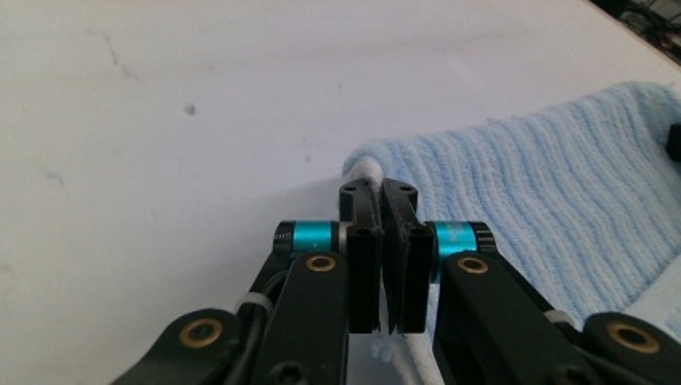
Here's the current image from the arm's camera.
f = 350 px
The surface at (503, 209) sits 17 centimetres from the camera.
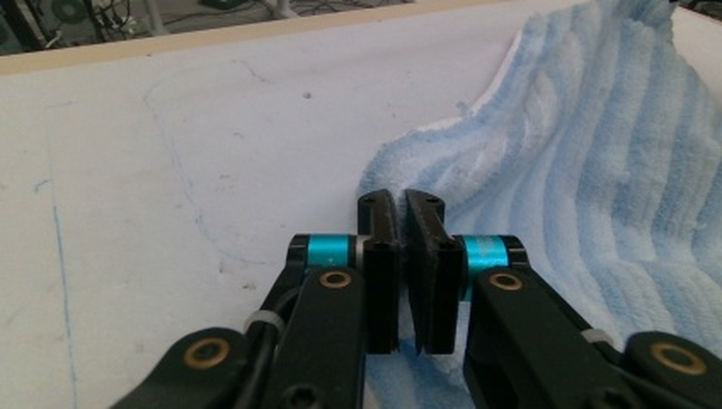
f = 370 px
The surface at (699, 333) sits 13 centimetres from the camera.
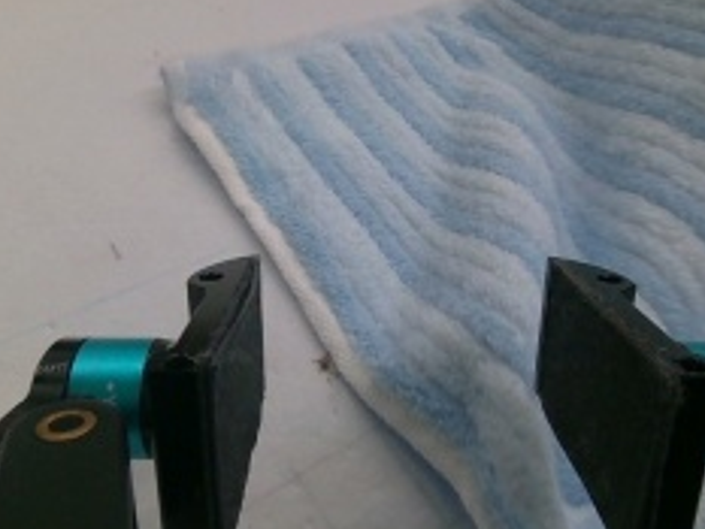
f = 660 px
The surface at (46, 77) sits 19 centimetres from the camera.
